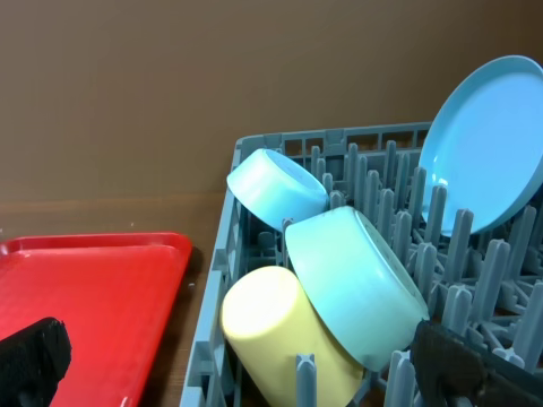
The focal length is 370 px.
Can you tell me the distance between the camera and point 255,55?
0.543 metres

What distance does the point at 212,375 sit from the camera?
207 mm

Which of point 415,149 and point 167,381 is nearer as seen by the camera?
point 167,381

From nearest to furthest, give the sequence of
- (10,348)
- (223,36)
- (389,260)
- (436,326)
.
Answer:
(10,348)
(436,326)
(389,260)
(223,36)

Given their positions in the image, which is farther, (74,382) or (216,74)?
(216,74)

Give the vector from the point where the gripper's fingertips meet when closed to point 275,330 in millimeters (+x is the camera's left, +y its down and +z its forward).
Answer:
(-11, 37, 114)

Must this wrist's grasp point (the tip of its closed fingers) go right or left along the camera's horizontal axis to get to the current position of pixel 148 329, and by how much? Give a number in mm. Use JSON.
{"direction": "left", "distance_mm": 110}

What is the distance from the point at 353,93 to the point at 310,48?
94 mm

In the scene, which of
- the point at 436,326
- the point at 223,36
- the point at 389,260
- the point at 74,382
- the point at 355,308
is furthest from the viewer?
the point at 223,36

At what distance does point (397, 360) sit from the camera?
8.36 inches

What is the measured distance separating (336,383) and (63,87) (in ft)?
1.899

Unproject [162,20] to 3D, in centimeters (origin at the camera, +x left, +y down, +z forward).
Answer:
(15.9, -26.6, 51.8)

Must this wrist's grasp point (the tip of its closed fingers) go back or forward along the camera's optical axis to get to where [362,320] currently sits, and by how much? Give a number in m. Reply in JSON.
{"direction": "forward", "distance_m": 0.121}

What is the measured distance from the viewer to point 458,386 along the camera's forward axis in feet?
0.263

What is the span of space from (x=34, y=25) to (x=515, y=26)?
2.262 feet

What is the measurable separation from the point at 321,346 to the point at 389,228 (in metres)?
0.213

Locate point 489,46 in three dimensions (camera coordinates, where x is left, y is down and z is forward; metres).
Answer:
(-0.305, -0.221, 0.542)

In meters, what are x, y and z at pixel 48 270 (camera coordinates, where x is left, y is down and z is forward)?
(0.283, 0.085, 0.439)

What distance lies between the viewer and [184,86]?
560 millimetres

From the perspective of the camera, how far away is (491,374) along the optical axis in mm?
70

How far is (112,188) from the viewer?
2.088 feet

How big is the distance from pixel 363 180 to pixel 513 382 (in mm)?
449

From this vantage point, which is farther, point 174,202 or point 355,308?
point 174,202

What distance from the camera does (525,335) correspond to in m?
0.261

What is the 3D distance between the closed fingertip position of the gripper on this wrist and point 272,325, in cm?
12.0

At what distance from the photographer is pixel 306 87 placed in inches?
22.18

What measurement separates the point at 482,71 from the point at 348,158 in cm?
19.1
